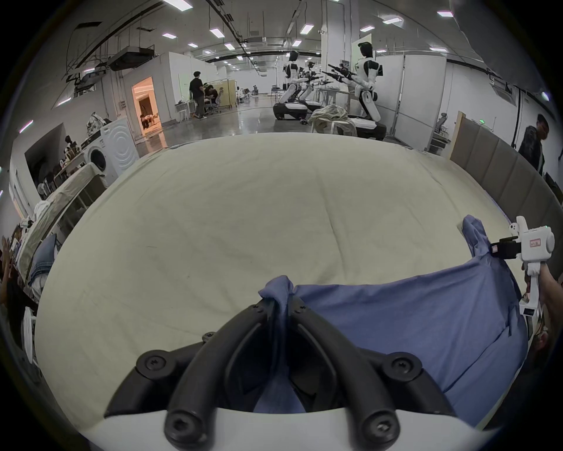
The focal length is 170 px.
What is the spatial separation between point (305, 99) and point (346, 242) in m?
5.03

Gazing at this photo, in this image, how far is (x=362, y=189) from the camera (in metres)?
0.35

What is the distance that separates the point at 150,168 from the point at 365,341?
79.9cm

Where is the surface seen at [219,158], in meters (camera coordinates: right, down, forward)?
(-0.205, -0.224, 0.493)

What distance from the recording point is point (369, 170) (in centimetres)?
42.5

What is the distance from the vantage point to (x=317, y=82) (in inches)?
126.83

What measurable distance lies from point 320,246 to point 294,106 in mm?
3569

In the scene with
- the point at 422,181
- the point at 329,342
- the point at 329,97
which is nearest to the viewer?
the point at 329,342

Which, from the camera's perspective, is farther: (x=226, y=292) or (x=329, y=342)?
(x=226, y=292)

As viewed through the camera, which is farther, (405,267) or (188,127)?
(188,127)

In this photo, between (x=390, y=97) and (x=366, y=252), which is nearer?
(x=366, y=252)

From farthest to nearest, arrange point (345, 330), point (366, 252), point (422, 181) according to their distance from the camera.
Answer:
point (422, 181) > point (366, 252) > point (345, 330)

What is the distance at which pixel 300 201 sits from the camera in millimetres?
314

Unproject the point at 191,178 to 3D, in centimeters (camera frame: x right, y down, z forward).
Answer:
(-24.8, -13.3, 40.5)

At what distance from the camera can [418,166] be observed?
508 mm

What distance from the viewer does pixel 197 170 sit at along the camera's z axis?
438 mm

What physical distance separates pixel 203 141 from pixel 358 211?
75.3 cm

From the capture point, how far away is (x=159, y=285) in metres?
0.19

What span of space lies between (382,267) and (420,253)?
9.8cm

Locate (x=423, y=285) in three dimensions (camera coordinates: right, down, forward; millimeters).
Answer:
(194, 81, 164)

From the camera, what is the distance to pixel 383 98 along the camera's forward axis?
2.35 m

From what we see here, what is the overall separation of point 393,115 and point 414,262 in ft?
11.83

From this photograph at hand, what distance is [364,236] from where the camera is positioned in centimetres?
25.1
